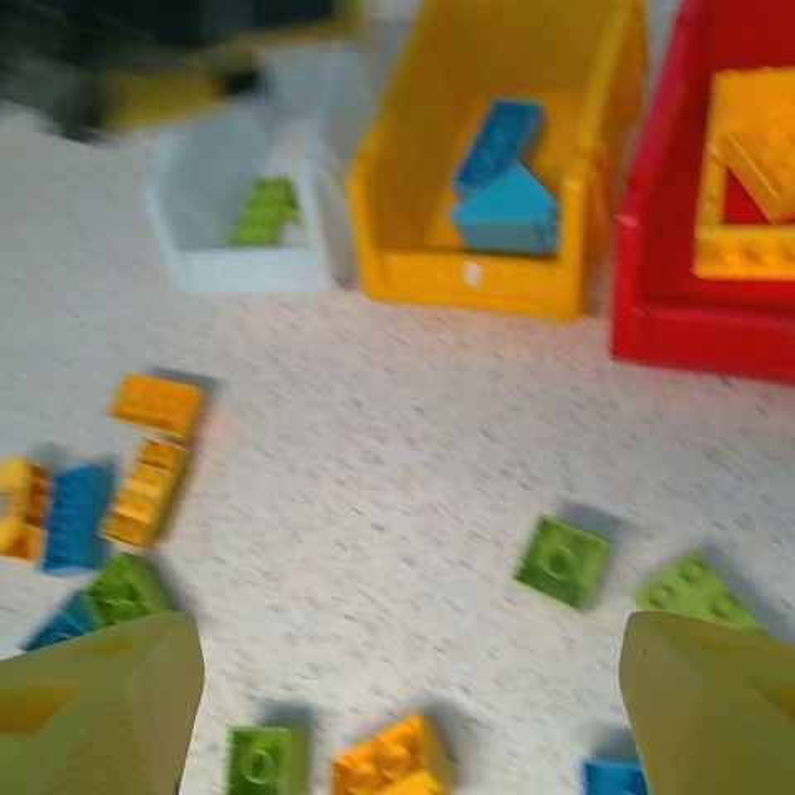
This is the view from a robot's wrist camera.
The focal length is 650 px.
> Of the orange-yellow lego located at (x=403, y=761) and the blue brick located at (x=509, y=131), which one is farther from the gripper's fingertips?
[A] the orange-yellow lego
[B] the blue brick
[B]
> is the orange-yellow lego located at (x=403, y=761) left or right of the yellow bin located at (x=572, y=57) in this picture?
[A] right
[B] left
[B]
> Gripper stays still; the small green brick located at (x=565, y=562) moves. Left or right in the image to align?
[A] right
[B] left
[B]
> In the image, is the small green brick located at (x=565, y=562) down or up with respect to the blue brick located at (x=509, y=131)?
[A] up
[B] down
[B]
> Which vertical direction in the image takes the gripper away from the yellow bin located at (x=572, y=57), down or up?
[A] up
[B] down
[B]
